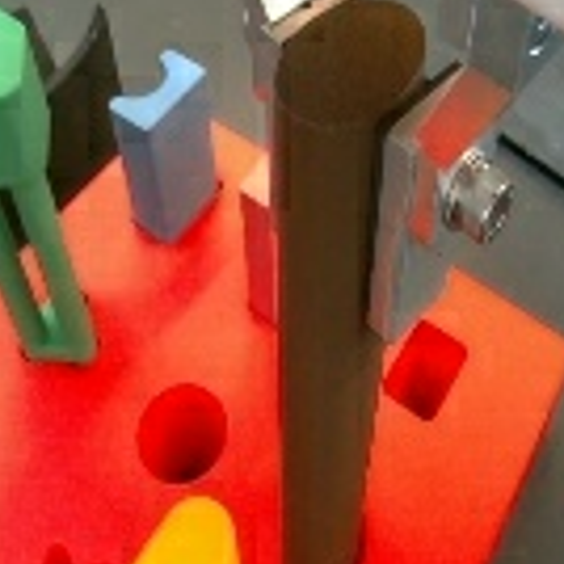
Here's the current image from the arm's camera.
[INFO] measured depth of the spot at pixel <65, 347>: 274 millimetres
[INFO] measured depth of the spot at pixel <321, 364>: 150 millimetres
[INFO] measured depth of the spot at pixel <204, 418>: 281 millimetres
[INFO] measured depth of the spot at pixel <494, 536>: 232 millimetres
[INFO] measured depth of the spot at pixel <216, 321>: 289 millimetres
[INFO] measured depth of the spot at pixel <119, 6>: 517 millimetres
